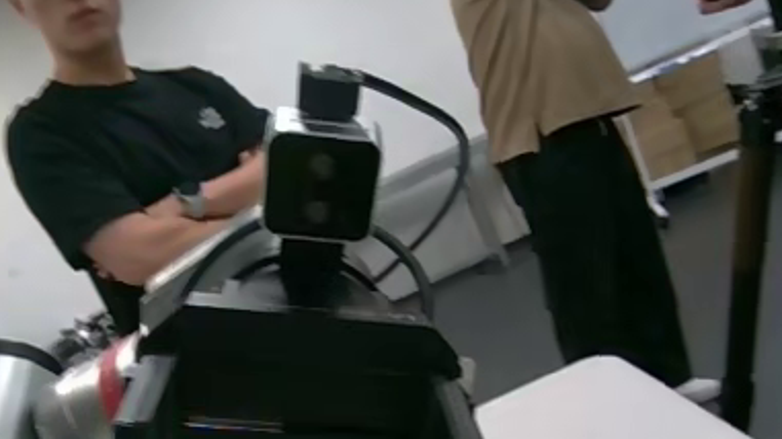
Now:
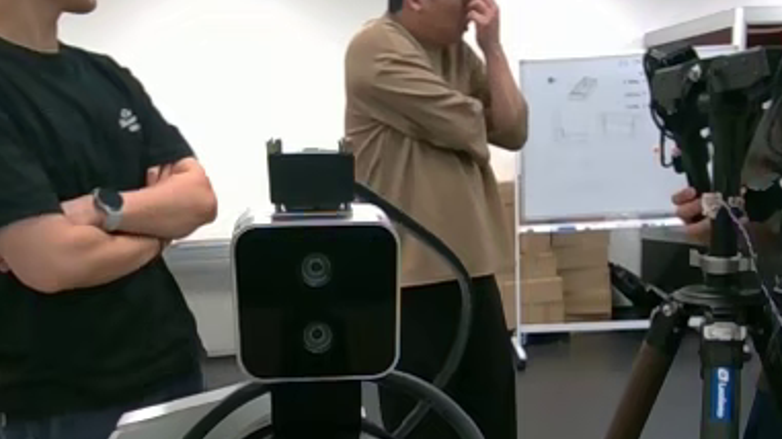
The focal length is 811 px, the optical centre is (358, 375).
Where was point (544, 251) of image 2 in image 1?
[651, 98]
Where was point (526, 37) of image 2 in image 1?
out of view
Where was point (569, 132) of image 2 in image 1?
out of view
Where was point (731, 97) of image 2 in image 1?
out of view
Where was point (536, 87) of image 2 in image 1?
out of view
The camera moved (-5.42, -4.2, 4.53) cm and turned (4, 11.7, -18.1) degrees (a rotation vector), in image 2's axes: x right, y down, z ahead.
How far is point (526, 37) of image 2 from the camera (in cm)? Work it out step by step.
Same point in image 1: out of view, so can't triangulate
Depth by eye ≈ 491.2 cm
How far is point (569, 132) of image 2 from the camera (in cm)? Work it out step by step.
Same point in image 1: out of view, so can't triangulate
Depth by eye ≈ 442.9 cm
